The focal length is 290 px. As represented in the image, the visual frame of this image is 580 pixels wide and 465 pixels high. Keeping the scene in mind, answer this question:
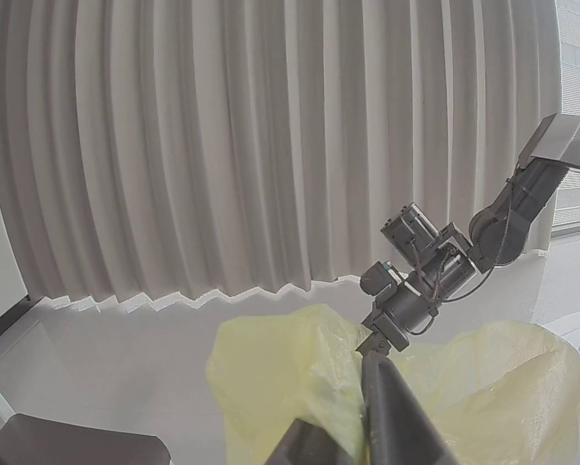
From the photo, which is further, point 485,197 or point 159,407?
point 485,197

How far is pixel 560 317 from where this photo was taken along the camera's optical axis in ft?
3.042

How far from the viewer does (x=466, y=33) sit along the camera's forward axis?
41.98 inches

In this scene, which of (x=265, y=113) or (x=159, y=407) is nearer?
(x=159, y=407)

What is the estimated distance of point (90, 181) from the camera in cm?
134.6

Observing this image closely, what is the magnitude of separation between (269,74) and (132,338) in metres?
1.392

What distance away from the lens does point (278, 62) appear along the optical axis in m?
1.155

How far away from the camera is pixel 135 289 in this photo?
1.600 metres

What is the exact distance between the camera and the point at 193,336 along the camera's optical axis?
129.6 centimetres

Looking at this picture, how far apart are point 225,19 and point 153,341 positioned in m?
1.527

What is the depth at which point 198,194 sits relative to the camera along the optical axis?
1.403 m

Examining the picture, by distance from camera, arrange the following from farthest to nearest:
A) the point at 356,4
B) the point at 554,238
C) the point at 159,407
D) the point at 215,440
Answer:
1. the point at 554,238
2. the point at 356,4
3. the point at 159,407
4. the point at 215,440

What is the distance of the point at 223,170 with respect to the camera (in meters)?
1.361

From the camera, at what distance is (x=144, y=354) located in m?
1.198

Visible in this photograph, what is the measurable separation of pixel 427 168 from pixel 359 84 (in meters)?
0.551

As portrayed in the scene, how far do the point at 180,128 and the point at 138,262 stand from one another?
72.6cm

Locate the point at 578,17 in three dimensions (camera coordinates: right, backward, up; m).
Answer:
(1.993, -1.020, 1.560)

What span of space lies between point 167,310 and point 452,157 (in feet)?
5.698

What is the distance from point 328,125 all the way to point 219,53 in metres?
0.624

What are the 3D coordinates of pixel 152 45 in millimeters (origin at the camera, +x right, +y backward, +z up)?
(-668, -1121, 826)

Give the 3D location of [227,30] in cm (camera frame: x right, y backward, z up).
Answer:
(-33.5, -116.4, 93.0)

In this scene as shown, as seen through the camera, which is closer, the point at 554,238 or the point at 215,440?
the point at 215,440

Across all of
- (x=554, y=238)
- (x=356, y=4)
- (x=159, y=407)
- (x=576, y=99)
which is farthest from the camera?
(x=554, y=238)
